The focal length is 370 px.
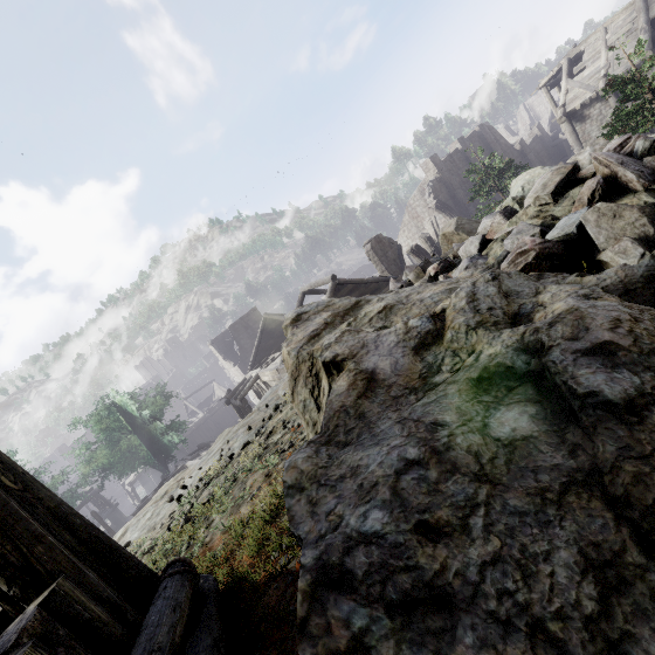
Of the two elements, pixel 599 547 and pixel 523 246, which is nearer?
pixel 599 547

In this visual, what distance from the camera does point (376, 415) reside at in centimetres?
204

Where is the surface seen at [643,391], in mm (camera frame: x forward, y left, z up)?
(1553, -1288, -261)

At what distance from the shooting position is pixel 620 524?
4.11 ft

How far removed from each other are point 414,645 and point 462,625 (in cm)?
15

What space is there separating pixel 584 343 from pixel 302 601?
1678 mm

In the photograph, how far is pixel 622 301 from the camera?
2.30 meters

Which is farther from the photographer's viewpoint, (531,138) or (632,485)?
(531,138)

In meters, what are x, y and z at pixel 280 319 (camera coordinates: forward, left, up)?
(33.54, 4.28, 0.67)

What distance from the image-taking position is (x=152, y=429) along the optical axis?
28.5 metres

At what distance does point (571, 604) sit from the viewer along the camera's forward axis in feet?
3.59

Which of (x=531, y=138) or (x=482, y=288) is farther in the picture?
(x=531, y=138)

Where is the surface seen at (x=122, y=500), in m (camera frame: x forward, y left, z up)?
(62.53, 34.87, -29.29)

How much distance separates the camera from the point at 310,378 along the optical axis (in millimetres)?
3211

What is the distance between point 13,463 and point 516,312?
3564 millimetres

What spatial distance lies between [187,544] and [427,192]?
35558 millimetres

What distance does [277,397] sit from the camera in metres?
8.59

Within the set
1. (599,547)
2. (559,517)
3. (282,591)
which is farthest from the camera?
(282,591)

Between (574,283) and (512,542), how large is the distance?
2.25 m

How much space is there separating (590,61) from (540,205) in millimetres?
30056

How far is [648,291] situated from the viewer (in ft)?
8.36

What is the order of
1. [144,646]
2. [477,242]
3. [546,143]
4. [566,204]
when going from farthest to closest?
1. [546,143]
2. [477,242]
3. [566,204]
4. [144,646]

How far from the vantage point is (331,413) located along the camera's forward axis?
212cm
